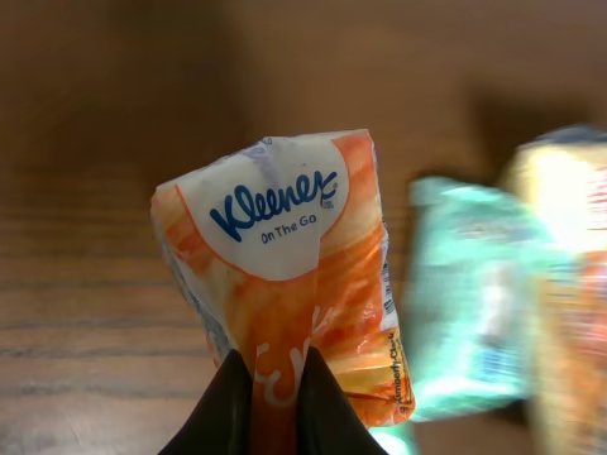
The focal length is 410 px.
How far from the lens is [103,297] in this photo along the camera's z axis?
16.7 centimetres

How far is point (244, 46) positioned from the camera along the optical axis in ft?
0.67

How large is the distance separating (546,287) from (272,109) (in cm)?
17.7

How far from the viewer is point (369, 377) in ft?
0.37

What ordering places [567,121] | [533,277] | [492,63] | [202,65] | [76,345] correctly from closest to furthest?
1. [76,345]
2. [202,65]
3. [533,277]
4. [492,63]
5. [567,121]

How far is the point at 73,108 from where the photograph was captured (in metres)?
0.17

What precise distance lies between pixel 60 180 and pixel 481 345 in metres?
0.22

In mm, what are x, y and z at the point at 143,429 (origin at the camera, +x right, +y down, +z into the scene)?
(-70, 88, 173)

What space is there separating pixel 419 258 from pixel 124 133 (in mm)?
168

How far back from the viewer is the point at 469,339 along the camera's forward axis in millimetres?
222

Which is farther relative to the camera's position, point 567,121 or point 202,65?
point 567,121

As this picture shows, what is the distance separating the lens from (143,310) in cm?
17.5

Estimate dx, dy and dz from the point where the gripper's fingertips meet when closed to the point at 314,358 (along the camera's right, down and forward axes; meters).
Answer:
(0.012, -0.007, -0.008)

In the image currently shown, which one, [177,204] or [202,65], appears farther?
[202,65]

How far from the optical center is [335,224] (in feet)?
0.33

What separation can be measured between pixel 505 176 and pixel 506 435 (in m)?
0.17

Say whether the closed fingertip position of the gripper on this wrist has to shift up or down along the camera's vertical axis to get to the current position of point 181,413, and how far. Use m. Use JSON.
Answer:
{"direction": "down", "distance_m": 0.050}

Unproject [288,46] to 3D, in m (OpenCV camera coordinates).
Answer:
(-0.008, -0.095, 0.215)

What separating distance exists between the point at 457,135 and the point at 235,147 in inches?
5.94

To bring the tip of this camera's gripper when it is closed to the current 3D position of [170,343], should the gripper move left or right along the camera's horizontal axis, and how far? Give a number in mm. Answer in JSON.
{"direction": "left", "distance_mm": 51}

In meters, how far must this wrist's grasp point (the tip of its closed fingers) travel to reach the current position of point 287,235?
0.03

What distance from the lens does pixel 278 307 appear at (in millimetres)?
84

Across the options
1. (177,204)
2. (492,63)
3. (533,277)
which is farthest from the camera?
(492,63)

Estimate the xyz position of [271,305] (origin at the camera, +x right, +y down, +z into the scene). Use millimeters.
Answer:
(-7, 16, 84)

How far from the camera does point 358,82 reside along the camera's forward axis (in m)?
0.24

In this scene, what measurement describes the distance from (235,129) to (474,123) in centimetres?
16.7

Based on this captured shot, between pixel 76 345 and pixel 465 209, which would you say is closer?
pixel 76 345
